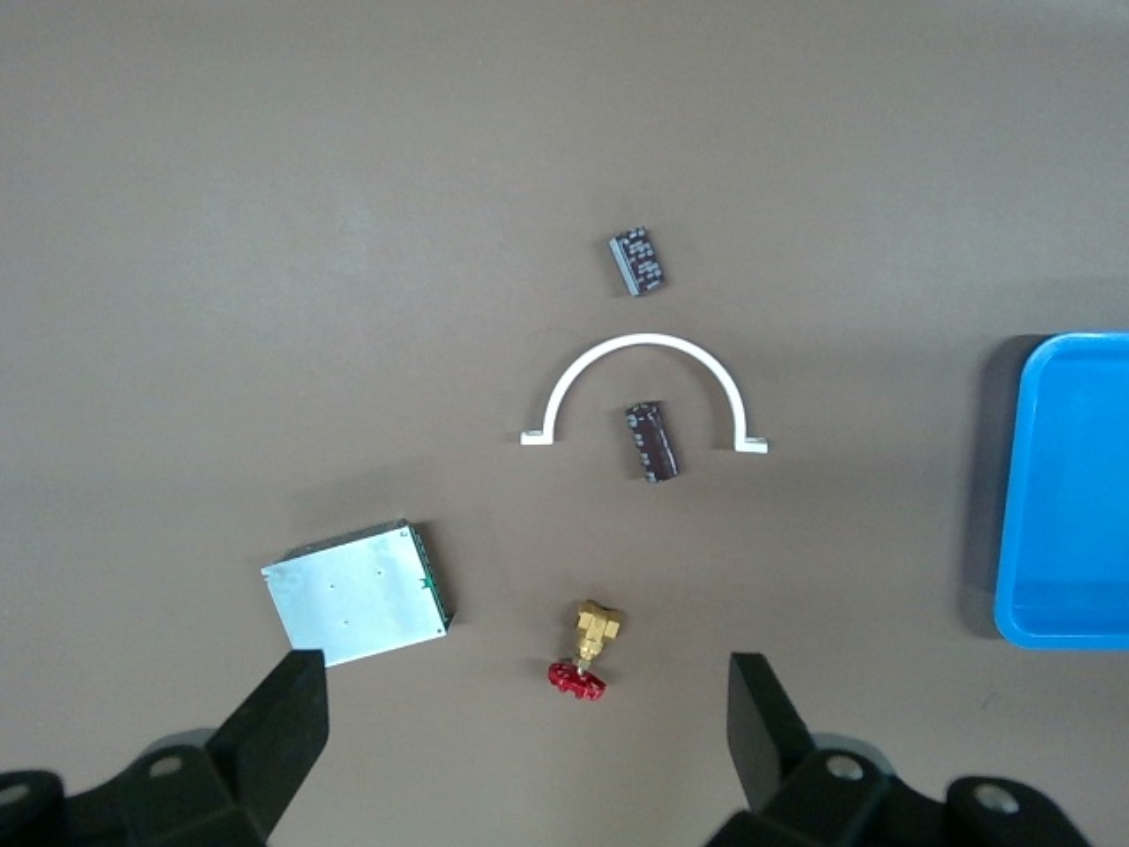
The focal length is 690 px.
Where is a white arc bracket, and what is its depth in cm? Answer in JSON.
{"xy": [535, 436], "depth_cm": 54.7}
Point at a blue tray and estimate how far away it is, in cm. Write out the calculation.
Pixel: (1064, 551)
Edges: (1061, 336), (1061, 646)
Size in the image = 646 - 336 = 310 px
Physical size ≈ 26.0 cm
Distance from the camera = focal length * physical size / size in the image = 690 * 26.0 / 310 = 57.9 cm
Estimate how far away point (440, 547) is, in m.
0.592
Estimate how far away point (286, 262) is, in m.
0.550
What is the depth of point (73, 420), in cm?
57.5
